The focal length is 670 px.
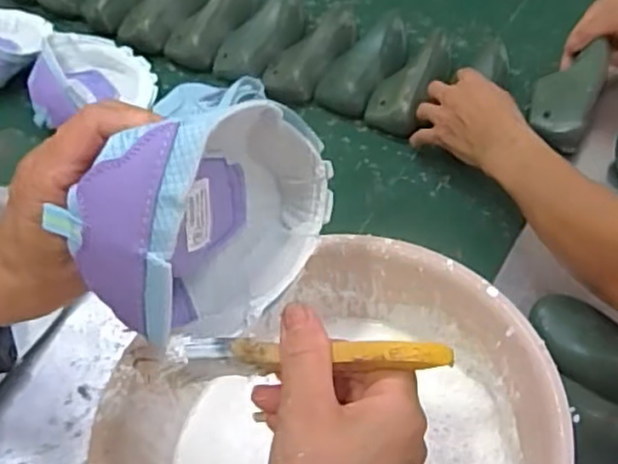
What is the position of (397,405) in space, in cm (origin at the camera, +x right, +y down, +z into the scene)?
(4.0, 8.0, 29.8)

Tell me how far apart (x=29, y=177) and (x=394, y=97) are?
522 mm

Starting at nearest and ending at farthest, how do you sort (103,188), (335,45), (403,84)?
(103,188)
(403,84)
(335,45)

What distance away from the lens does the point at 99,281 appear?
35.7 centimetres

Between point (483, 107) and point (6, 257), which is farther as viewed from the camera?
point (483, 107)

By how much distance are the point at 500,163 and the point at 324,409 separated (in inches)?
15.87

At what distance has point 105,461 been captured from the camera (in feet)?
1.430

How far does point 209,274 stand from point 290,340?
0.297 feet

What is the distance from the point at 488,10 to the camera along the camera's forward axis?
95.8 centimetres

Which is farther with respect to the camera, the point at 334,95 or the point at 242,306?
the point at 334,95

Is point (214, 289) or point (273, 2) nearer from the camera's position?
point (214, 289)

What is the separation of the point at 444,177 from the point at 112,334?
1.284 feet

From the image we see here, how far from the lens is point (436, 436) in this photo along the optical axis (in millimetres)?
497

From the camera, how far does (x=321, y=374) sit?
11.98 inches

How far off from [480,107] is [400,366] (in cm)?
43.5

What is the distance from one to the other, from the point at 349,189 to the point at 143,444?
15.56 inches

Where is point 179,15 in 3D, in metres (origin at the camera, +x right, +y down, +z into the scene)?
(-0.163, -0.276, 0.951)

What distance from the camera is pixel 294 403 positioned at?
29.4 cm

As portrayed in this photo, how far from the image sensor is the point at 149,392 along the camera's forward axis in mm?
493

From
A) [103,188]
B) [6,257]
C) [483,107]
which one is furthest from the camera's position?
[483,107]

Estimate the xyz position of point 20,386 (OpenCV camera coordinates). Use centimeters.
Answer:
(-25.0, 13.8, 61.5)

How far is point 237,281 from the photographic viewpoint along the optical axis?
1.320 ft

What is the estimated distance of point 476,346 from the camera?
1.667 feet
